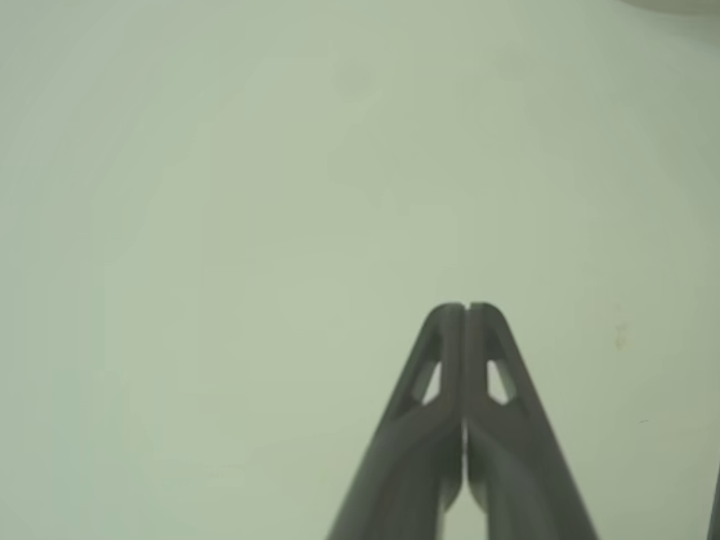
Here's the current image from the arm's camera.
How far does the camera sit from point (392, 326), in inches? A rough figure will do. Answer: 27 in
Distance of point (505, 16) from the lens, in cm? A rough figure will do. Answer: 57 cm
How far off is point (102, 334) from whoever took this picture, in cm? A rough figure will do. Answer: 69 cm
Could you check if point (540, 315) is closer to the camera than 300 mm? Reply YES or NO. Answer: NO
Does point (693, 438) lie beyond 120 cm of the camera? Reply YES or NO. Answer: NO
